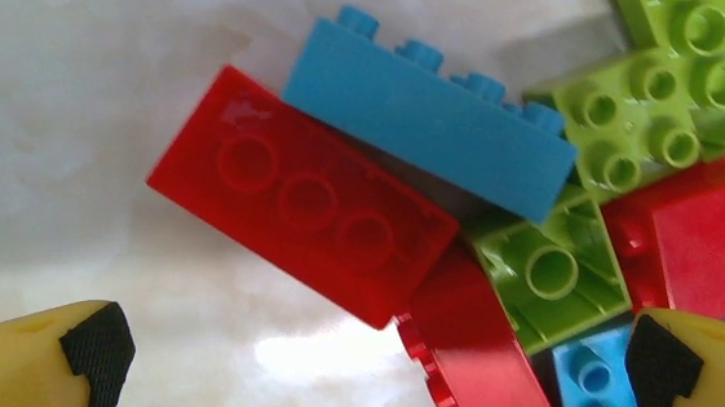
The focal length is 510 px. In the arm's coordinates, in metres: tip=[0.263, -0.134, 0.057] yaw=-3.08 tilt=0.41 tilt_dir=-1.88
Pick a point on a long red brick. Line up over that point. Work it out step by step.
Long red brick: at (304, 199)
Where the gripper would land: (360, 284)
Error right in the picture: about -0.013 m
Error up in the picture: about 0.020 m
Picture right, in the arm's axes = (cos(yaw), sin(yaw)) = (cos(-3.08), sin(-3.08)) = (-0.998, -0.062)
Picture up, in the arm's axes = (-sin(yaw), cos(yaw)) = (0.062, -0.998)
Move = error right * picture right + error up * picture up = -0.013 * (-0.998, -0.062) + 0.020 * (0.062, -0.998) = (0.014, -0.019) m
New position = tip + move = (0.263, -0.134) + (0.014, -0.019) = (0.277, -0.153) m
Distance to move = sqrt(0.014^2 + (-0.019)^2) = 0.024 m
Lined up before the move (within 0.02 m)? 0.024 >= 0.02, so no
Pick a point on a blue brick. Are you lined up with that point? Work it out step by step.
Blue brick: at (427, 109)
Where the gripper would land: (360, 284)
Error right in the picture: about 0.013 m
Error up in the picture: about 0.041 m
Picture right, in the arm's axes = (cos(yaw), sin(yaw)) = (cos(-3.08), sin(-3.08)) = (-0.998, -0.062)
Picture up, in the arm's axes = (-sin(yaw), cos(yaw)) = (0.062, -0.998)
Move = error right * picture right + error up * picture up = 0.013 * (-0.998, -0.062) + 0.041 * (0.062, -0.998) = (-0.010, -0.042) m
New position = tip + move = (0.263, -0.134) + (-0.010, -0.042) = (0.253, -0.176) m
Distance to move = sqrt((-0.010)^2 + (-0.042)^2) = 0.043 m
Lined up (within 0.02 m)? 0.043 >= 0.02, so no
